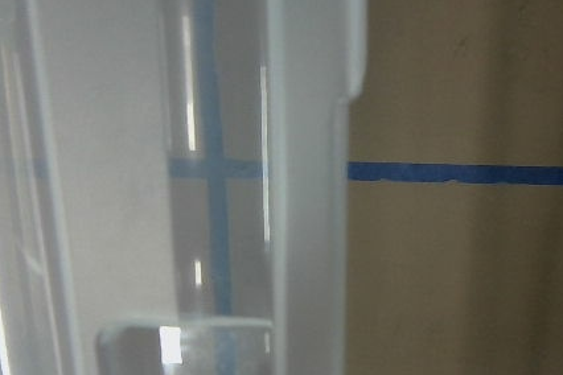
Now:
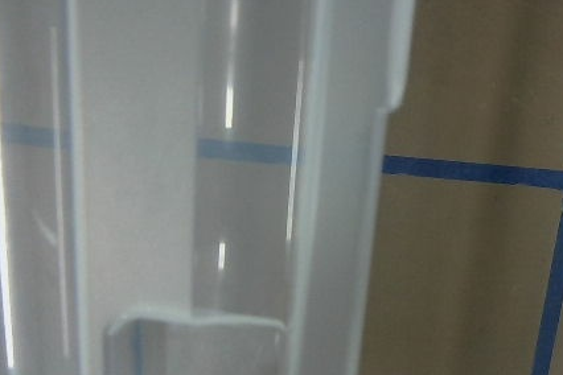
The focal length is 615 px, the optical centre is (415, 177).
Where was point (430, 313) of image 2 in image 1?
[531, 319]
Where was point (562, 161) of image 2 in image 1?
out of view
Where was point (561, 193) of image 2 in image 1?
out of view
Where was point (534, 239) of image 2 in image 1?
out of view
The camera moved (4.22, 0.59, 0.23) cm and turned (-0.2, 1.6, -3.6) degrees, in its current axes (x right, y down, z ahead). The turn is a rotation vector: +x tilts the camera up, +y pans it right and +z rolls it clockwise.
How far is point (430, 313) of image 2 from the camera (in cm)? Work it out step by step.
In image 1: (531, 319)
Lens distortion: small
With the camera's turn undone = (531, 319) rotated by (0.2, -1.6, 3.6) degrees = (504, 323)
Parallax in x = 504 − 430 = 74 px
Pixels from centre = 504 − 415 = 89 px
Depth = (focal length × move right − pixels from centre × move ahead) ÷ parallax = (615 × 4.22 − 89 × 0.23) ÷ 74 = (2595.3 − 20.47) ÷ 74 = 2574.83 ÷ 74 = 34.8 cm
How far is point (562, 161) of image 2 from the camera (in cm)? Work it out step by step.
In image 1: out of view, so can't triangulate
Depth by eye ≈ 31.7 cm
